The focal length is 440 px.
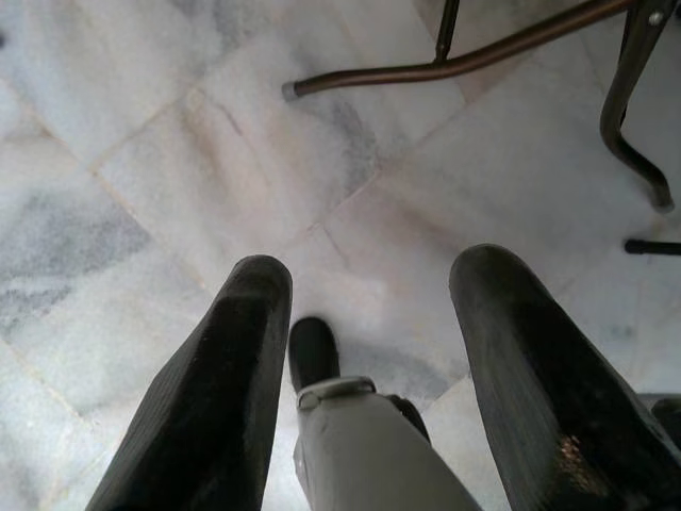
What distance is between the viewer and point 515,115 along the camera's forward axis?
676 millimetres

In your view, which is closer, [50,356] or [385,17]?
[50,356]

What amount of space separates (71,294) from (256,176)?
305 millimetres

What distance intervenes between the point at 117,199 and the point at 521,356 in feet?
2.140

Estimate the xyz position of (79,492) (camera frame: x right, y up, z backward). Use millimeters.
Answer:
(-366, -325, -588)

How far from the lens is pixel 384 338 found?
63.7 cm

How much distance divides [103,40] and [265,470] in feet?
2.404

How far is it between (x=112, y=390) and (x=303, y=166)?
1.360 feet

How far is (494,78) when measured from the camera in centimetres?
67.6

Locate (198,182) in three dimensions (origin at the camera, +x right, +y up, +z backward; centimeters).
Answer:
(-21.3, 10.4, -62.2)

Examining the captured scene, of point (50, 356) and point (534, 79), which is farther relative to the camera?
point (534, 79)

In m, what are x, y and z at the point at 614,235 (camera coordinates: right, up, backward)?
(0.425, 0.030, -0.685)

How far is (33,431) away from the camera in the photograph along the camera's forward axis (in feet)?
1.918

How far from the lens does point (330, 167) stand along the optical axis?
2.116ft

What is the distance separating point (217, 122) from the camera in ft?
2.073

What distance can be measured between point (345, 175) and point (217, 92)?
0.224m

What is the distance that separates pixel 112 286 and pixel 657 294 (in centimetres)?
82.7

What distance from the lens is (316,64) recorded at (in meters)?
0.657

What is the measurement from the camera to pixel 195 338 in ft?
0.226

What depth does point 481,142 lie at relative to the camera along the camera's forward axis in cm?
66.9
